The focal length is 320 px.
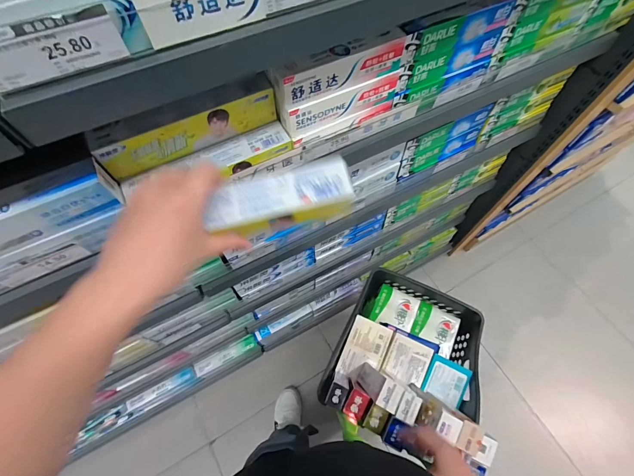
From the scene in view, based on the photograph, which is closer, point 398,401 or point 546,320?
point 398,401

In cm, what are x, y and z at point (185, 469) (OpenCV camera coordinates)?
(-48.8, 85.8, 117.3)

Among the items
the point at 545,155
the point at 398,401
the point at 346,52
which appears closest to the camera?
the point at 346,52

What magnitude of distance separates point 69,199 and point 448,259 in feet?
4.87

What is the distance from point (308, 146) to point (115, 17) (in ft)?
0.90

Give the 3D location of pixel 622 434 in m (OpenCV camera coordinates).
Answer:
(1.165, 0.748, 1.205)

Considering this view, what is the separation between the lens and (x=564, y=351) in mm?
1346

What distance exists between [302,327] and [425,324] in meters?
0.49

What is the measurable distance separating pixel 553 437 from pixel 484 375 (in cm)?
29.4

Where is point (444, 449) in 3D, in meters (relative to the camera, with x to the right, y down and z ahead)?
(0.203, 0.338, 0.505)

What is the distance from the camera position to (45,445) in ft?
0.81

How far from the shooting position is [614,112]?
0.81m

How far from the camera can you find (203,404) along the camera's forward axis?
126.9cm

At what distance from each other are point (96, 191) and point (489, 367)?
1500 millimetres

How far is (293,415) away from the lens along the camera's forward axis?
47.47 inches

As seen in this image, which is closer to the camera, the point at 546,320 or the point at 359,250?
the point at 359,250

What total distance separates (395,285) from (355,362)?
30.4 centimetres

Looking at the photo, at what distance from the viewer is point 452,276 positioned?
1494 millimetres

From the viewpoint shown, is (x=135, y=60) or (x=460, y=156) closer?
(x=135, y=60)

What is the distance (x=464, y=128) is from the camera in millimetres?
701

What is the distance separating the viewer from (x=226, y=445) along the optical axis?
120.6 cm

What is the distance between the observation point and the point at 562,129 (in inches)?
33.44

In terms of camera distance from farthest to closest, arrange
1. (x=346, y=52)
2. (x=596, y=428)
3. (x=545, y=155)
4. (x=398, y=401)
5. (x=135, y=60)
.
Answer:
(x=596, y=428), (x=545, y=155), (x=398, y=401), (x=346, y=52), (x=135, y=60)
